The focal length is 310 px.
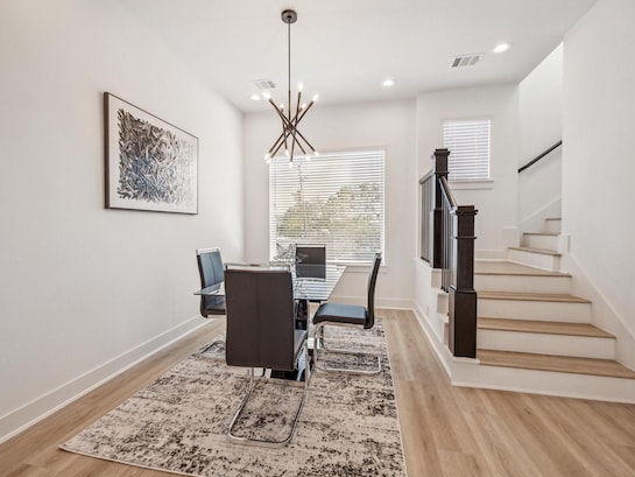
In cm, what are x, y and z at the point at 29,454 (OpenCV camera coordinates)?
(-153, 115, 158)

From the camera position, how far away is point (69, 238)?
6.74 ft

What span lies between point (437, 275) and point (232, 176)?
3123 mm

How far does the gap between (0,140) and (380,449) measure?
8.90ft

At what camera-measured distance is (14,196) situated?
67.7 inches

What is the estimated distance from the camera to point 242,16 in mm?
2612

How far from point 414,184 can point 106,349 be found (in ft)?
13.2

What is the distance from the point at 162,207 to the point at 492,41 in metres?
3.65

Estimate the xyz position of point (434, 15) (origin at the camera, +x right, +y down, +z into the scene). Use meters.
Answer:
(1.01, -1.94, 2.68)

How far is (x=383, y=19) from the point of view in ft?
8.89

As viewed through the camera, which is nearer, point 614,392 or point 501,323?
point 614,392

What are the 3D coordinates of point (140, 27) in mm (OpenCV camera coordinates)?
(-1590, -1889, 2668)

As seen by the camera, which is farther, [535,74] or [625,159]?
[535,74]

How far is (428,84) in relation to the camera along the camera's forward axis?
3.98 m

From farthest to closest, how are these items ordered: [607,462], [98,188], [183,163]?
[183,163] → [98,188] → [607,462]

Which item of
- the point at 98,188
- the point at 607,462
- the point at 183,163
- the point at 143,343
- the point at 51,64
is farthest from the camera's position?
the point at 183,163

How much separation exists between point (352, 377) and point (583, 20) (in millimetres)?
3682

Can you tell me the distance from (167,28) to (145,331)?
9.17 ft

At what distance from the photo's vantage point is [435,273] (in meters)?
3.18

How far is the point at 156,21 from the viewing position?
2.66 m

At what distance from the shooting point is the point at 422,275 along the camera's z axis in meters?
3.87

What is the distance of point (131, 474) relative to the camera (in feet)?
4.82

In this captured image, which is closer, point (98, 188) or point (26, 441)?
point (26, 441)
